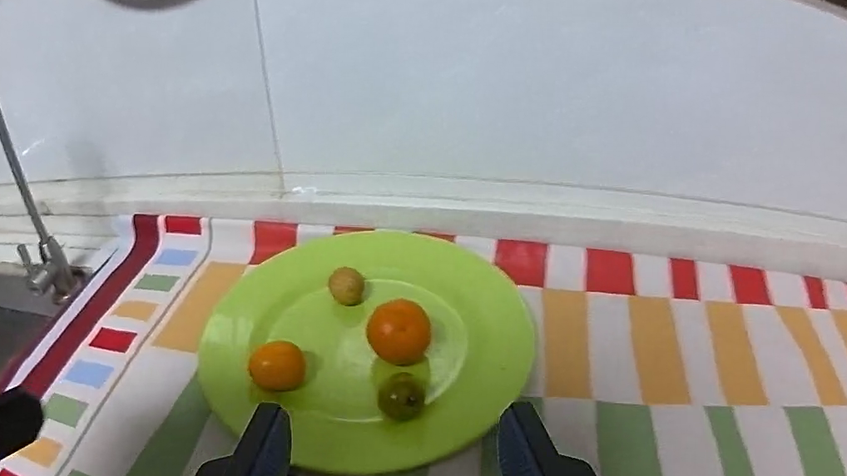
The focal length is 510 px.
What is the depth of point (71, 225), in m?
0.483
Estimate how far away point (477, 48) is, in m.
0.337
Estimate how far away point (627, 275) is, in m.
0.384
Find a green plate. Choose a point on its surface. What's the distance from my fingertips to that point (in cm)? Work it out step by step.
Where the fingertips would meet: pixel (399, 418), depth ≈ 12.9 cm
Green plate: pixel (487, 363), depth ≈ 31.1 cm
Ahead = object depth - fingertip depth = 31.1 - 12.9 = 18.2 cm
Right of the fingertips ≈ 5.6 cm
Down from the fingertips ≈ 1.6 cm
Distance = √(ahead² + right² + down²) = √(18.2² + 5.6² + 1.6²) = 19.1 cm
